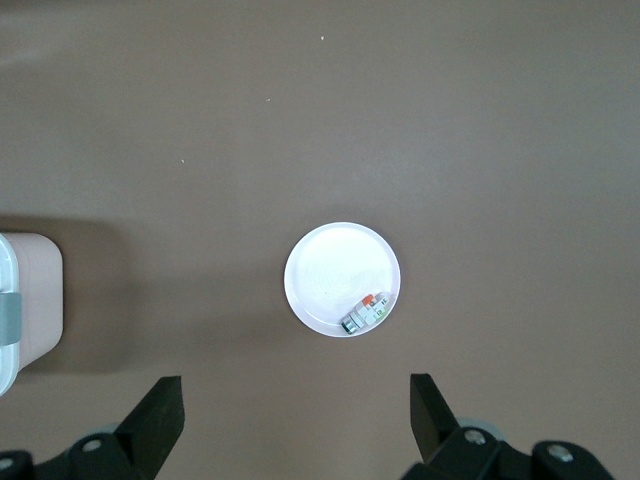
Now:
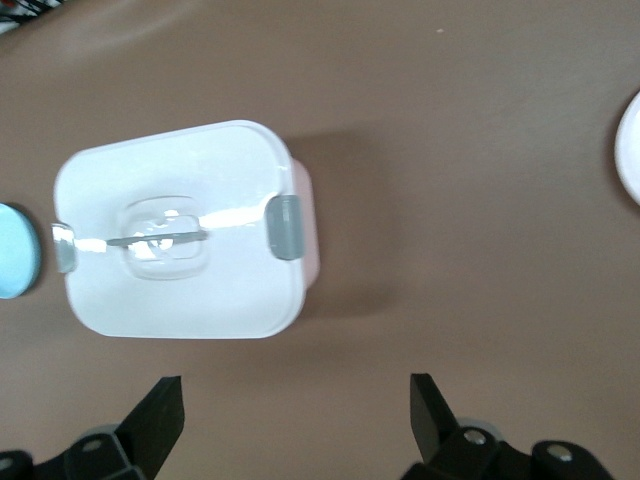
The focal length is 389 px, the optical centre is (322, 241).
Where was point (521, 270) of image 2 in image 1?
[222, 349]
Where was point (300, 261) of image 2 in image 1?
[14, 345]
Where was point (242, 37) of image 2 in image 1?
[11, 117]
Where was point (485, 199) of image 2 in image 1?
[202, 294]
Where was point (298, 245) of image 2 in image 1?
[12, 334]
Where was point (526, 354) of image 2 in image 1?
[220, 411]
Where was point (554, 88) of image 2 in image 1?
[255, 222]
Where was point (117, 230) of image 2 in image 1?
out of view
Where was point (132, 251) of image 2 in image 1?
out of view
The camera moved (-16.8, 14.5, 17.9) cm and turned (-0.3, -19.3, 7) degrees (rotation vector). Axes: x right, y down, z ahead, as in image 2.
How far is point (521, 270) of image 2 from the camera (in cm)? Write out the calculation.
Same point in image 1: (222, 349)
Lens distortion: small
Without the rotation = (222, 349) rotated by (0.3, 19.3, -7) degrees = (368, 348)
Parallax in x = 368 - 521 = -153 px
Pixels from centre = 368 - 322 = 46 px
Depth = (focal length * move right - pixels from centre * move ahead) / parallax = (389 * (-16.8) - 46 * 17.9) / (-153) = (-6535.2 - 823.4) / (-153) = -7358.6 / (-153) = 48.1 cm
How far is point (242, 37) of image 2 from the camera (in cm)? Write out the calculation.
Same point in image 1: (11, 117)
Lens distortion: small
Without the rotation = (11, 117) rotated by (0.3, 19.3, -7) degrees = (175, 162)
Parallax in y = 162 - 37 = 125 px
Pixels from centre = 162 - 241 = -79 px
Depth = (focal length * move down - pixels from centre * move ahead) / parallax = (389 * 14.5 - (-79) * 17.9) / 125 = (5640.5 - (-1414.1)) / 125 = 7054.6 / 125 = 56.4 cm
